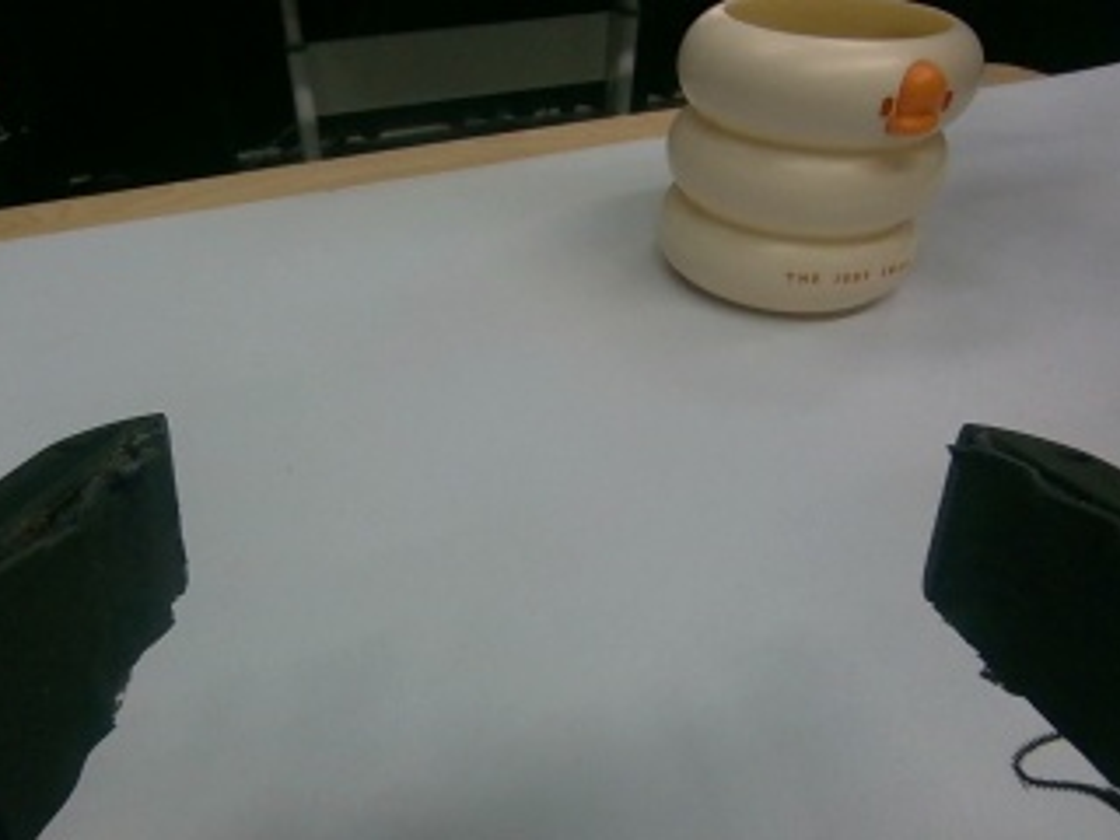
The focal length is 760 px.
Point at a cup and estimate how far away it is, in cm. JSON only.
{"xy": [831, 82], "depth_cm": 23.9}
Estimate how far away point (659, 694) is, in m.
0.172
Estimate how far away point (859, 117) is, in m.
0.241
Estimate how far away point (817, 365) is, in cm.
27.1
